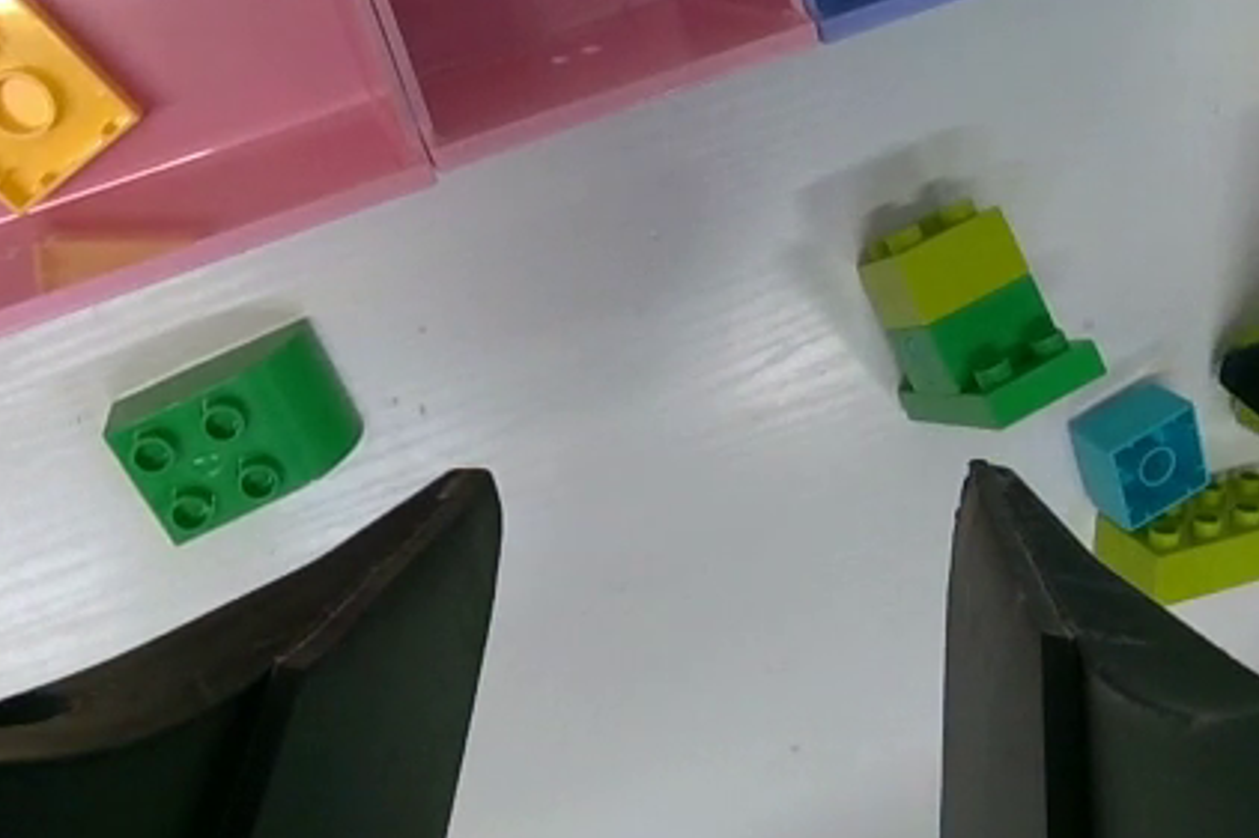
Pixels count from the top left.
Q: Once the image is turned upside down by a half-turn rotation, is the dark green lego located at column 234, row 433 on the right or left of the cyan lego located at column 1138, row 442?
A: right
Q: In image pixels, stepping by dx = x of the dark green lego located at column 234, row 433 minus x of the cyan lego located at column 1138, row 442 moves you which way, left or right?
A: left
